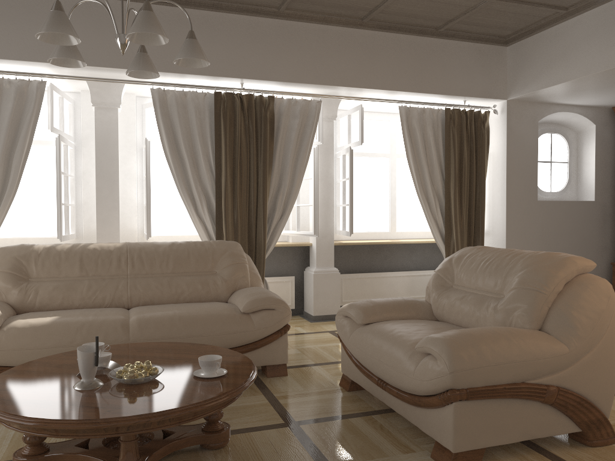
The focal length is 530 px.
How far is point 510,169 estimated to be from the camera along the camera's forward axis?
5639mm

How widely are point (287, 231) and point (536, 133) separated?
9.44ft

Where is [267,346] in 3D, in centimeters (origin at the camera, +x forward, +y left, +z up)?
(360, 27, -79)

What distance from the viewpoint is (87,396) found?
6.85 feet

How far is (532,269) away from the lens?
2.70 metres

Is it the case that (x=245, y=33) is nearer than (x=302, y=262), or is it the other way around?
(x=245, y=33)

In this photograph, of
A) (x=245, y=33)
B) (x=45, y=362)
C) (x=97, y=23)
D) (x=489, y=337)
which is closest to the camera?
(x=489, y=337)

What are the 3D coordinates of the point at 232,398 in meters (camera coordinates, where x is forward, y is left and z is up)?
(2.15, 0.30, -0.68)

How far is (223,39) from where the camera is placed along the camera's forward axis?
462 centimetres

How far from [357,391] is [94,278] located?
198 centimetres

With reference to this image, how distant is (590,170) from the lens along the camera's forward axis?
20.0ft

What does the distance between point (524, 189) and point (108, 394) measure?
4866 millimetres

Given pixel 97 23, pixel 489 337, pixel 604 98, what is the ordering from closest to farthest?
pixel 489 337, pixel 97 23, pixel 604 98

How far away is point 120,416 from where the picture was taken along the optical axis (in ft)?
6.15

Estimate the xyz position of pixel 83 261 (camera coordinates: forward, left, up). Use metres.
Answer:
(3.78, 1.59, -0.22)

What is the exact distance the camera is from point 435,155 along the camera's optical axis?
5.52m

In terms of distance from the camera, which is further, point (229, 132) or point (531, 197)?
point (531, 197)

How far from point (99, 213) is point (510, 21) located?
4.20 m

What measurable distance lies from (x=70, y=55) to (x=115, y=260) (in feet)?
5.86

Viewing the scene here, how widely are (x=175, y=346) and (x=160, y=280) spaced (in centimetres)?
108

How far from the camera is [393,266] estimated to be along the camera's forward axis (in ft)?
20.4

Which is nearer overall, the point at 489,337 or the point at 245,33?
the point at 489,337

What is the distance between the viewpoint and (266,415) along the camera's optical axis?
9.61 feet
